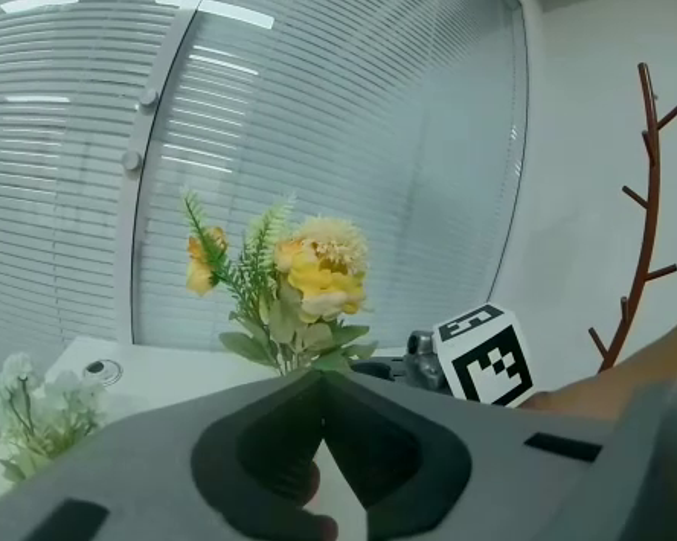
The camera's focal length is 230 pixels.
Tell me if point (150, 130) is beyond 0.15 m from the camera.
yes

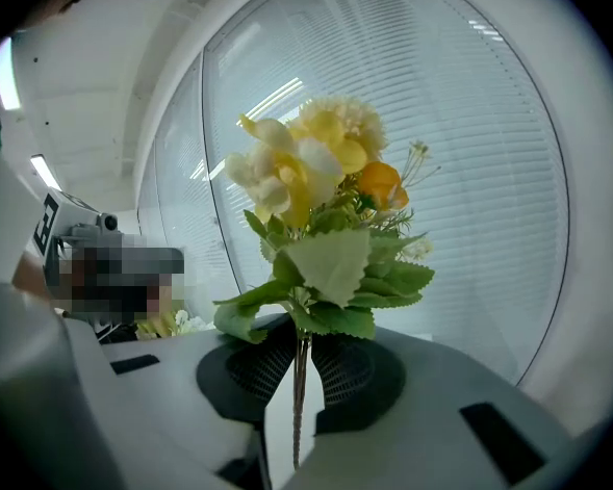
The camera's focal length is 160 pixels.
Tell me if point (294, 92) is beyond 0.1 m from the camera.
yes

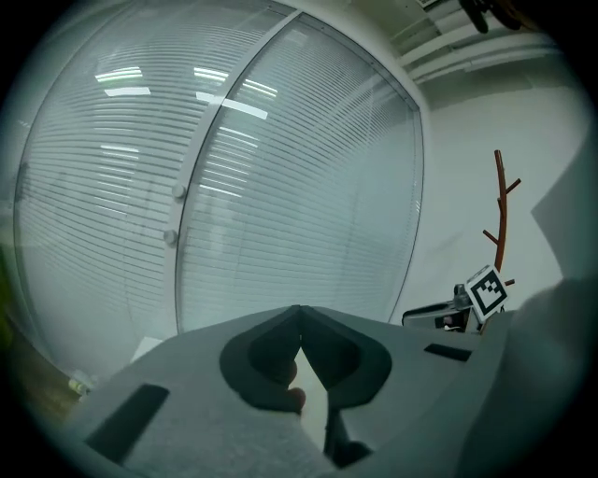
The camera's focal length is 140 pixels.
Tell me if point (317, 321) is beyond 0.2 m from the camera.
no

